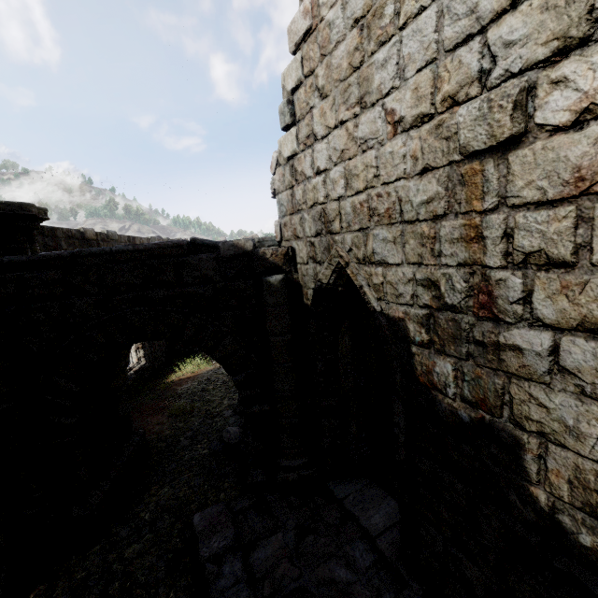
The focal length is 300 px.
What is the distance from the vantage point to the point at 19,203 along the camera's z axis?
5.75 meters

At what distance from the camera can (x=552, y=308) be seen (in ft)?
6.53

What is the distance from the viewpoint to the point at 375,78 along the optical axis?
2.99 metres

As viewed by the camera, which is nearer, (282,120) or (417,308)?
(417,308)

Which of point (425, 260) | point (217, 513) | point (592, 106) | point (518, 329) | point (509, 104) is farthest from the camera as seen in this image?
point (217, 513)

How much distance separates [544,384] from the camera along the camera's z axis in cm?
211

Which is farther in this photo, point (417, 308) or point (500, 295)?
point (417, 308)

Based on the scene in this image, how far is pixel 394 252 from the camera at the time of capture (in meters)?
3.15

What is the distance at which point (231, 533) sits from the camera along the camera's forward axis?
464 centimetres

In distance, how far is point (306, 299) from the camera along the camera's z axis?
5086 mm

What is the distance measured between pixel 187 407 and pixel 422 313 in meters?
9.50

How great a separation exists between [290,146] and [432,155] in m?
2.65

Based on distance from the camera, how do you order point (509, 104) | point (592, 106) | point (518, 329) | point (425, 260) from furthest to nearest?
point (425, 260), point (518, 329), point (509, 104), point (592, 106)

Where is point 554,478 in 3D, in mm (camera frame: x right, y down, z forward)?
(1838, 1294, 2150)

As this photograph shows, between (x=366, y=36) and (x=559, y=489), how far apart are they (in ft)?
13.9

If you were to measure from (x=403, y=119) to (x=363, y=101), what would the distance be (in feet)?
2.12

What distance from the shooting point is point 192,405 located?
997 centimetres

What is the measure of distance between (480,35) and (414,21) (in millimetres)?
714

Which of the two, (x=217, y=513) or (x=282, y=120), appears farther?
(x=217, y=513)

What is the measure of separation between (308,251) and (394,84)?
2.44m

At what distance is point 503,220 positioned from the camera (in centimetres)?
217

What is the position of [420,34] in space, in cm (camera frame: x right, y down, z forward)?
(101, -221, 249)

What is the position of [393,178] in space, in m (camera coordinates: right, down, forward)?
(0.95, -1.20, 2.99)
